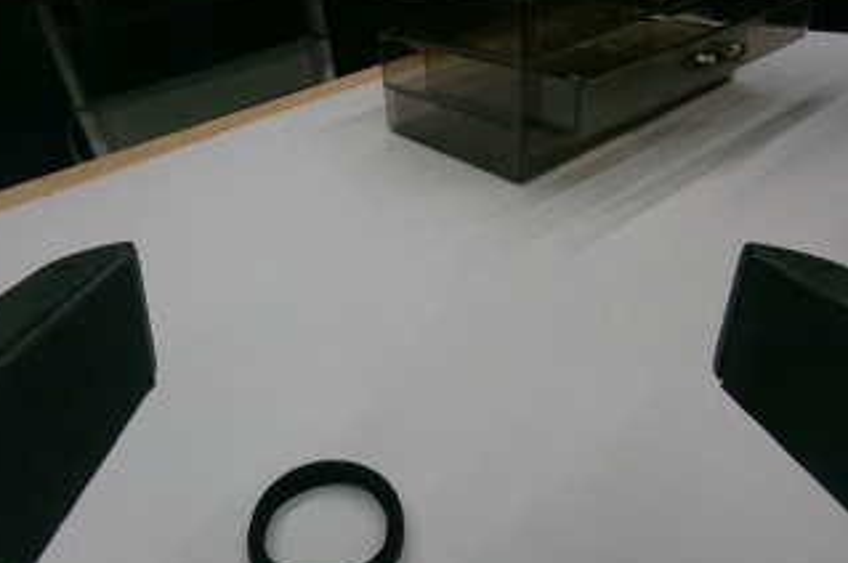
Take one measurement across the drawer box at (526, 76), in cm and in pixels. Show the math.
Physical span ≈ 23.5 cm
Opposite edges: (384, 81), (732, 69)
Apparent span = sqrt((732 - 384)^2 + (81 - 69)^2) = 348 px
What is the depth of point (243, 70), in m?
1.608
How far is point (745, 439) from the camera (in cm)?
18.6
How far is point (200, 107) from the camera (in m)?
1.616
